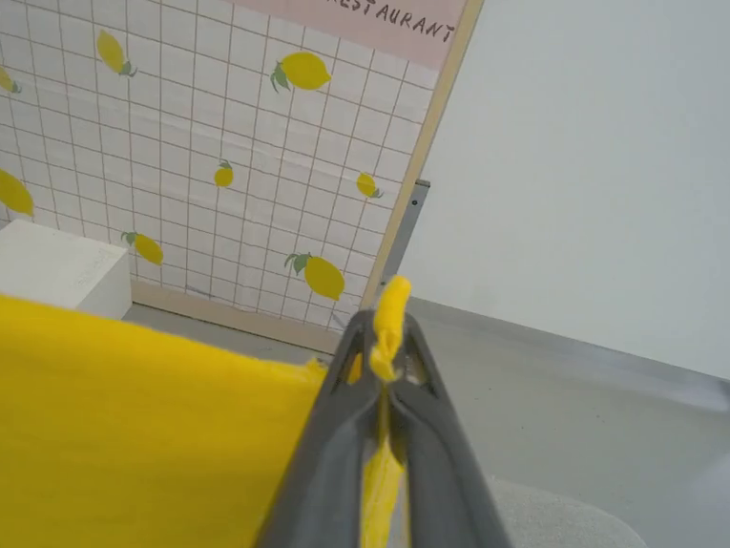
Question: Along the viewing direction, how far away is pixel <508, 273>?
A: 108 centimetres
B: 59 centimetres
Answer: A

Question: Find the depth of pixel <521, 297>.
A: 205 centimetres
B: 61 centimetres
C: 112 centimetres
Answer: C

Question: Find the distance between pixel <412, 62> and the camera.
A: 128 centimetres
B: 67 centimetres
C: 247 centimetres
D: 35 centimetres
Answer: B

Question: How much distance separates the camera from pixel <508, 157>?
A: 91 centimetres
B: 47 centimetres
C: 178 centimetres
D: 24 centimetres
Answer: A

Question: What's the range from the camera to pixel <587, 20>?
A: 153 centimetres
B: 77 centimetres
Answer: B

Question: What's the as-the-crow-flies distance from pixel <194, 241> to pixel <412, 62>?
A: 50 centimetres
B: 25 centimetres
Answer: A

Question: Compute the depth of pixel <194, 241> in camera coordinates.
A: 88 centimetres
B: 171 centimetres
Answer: A

